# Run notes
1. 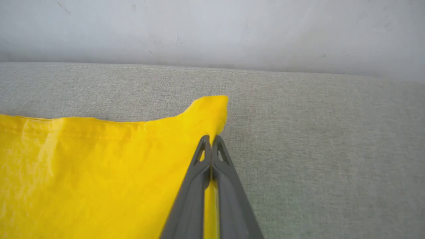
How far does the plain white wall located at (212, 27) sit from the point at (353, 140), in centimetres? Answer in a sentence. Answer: I get 21.3 cm.
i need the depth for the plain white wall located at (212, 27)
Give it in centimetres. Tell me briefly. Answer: About 22.0 cm from the camera.
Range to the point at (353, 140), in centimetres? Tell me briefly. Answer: About 16.3 cm.
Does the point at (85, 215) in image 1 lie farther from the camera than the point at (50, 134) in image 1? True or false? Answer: false
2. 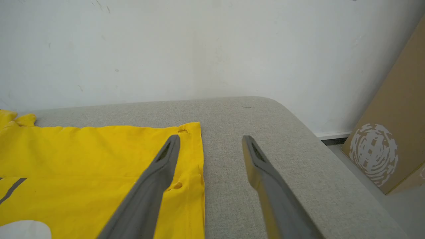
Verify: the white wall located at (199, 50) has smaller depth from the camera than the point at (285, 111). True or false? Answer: false
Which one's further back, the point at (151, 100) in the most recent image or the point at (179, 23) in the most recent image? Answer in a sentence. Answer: The point at (151, 100) in the most recent image is farther.
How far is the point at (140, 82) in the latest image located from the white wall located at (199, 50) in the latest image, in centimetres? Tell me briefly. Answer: Around 20.6 cm.
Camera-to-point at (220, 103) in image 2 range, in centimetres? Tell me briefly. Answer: Maybe 40.0 cm.
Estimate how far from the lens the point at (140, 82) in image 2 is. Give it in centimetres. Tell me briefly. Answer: Looks like 50.0 cm.
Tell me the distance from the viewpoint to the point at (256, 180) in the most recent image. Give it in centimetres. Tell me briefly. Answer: 7.9 cm from the camera.
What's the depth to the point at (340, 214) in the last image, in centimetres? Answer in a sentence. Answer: The camera is 18.6 cm from the point at (340, 214) in the last image.
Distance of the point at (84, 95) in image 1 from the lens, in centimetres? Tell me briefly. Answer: Looks like 19.0 cm.
